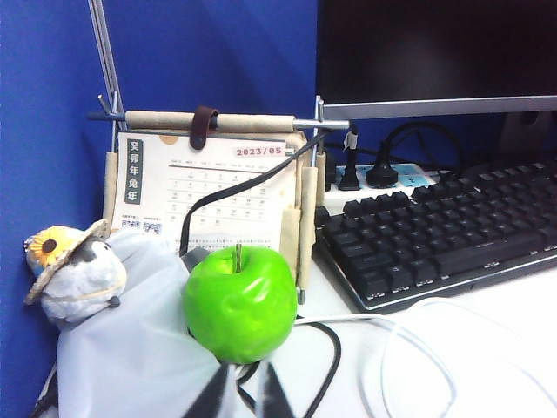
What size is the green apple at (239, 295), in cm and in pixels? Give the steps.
Physical size ≈ 7.7 cm
Endpoints: (239, 246), (239, 362)
Size in the image = 362 − 246 = 116 px
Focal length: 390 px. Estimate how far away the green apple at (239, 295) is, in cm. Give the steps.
Depth = focal length × physical size ÷ size in the image = 390 × 7.7 ÷ 116 = 25.9 cm
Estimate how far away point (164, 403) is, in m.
0.22
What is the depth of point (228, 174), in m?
0.35
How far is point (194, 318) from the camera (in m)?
0.26
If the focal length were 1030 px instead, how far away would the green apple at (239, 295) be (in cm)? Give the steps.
Depth = focal length × physical size ÷ size in the image = 1030 × 7.7 ÷ 116 = 68.4 cm
